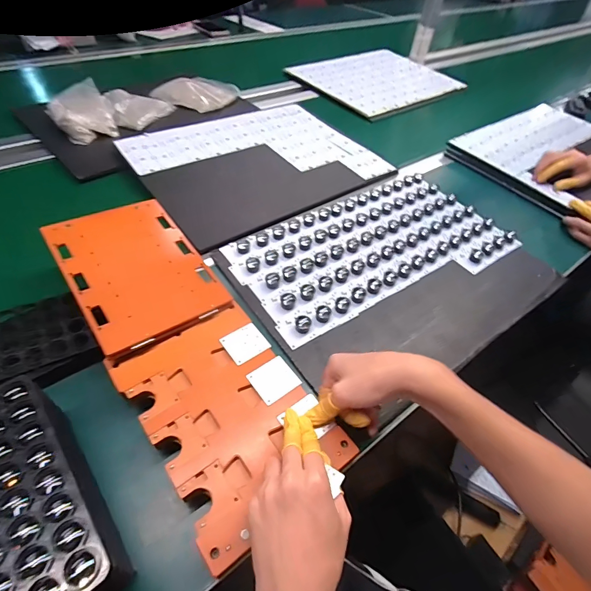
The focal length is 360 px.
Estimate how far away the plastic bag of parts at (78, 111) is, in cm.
79.0
